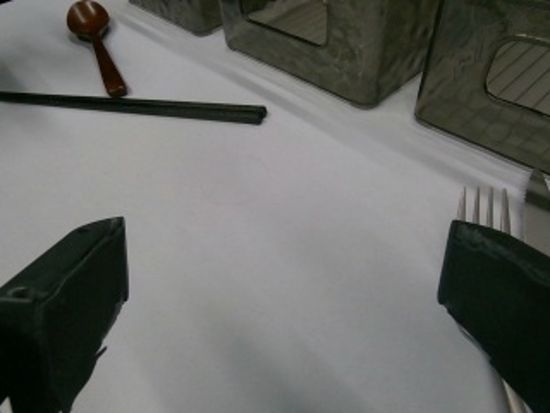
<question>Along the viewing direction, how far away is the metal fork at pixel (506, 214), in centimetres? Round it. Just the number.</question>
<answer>18</answer>
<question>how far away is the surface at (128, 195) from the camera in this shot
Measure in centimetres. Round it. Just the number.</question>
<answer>21</answer>
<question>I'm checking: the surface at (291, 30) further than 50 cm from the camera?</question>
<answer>Nope</answer>
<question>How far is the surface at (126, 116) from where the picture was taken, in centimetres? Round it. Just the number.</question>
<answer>26</answer>
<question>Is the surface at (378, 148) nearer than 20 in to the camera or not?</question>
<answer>Yep</answer>
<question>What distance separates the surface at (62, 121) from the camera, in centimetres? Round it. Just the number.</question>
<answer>27</answer>
